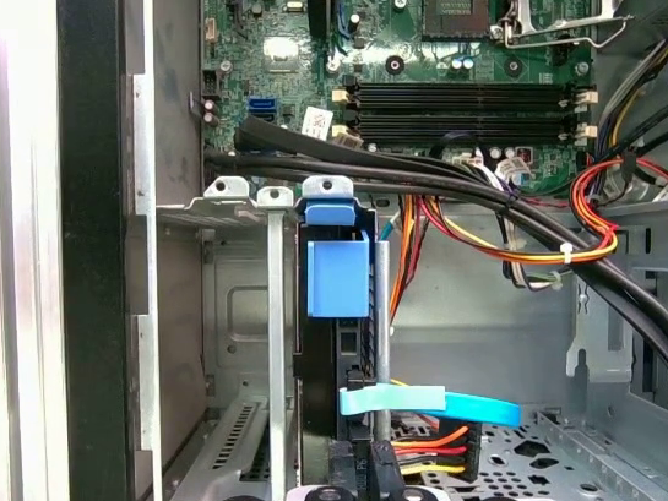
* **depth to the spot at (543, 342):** 33 centimetres
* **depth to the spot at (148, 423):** 15 centimetres
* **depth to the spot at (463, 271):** 33 centimetres
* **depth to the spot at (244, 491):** 19 centimetres
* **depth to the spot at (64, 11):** 15 centimetres
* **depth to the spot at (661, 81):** 32 centimetres
